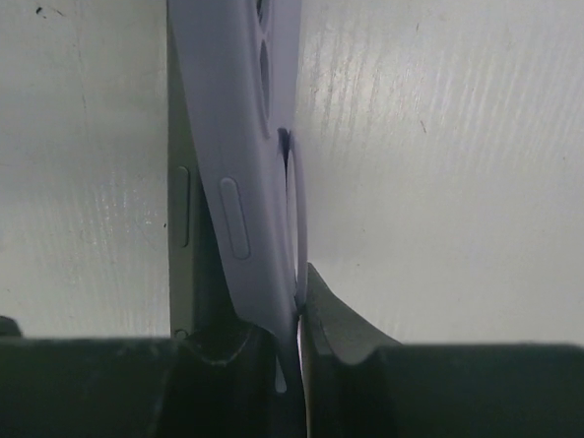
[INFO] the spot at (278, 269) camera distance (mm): 83
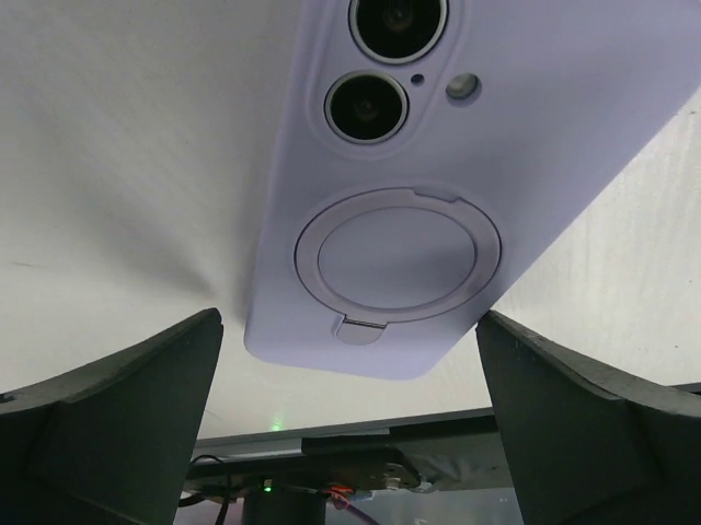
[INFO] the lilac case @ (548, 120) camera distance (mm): 83
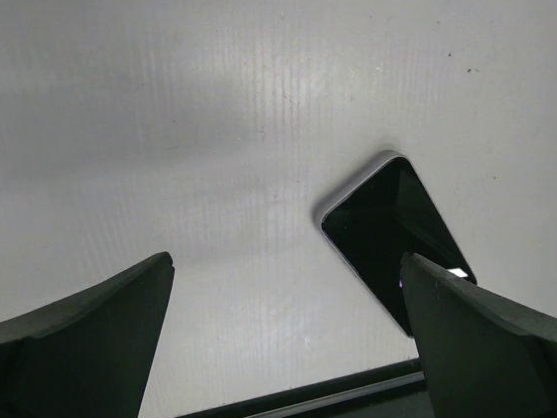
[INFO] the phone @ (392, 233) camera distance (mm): 255
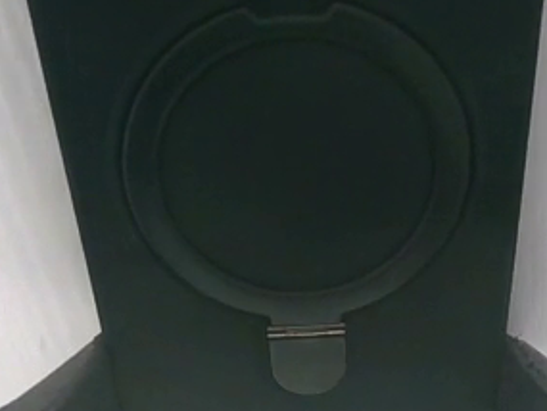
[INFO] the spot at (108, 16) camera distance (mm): 110
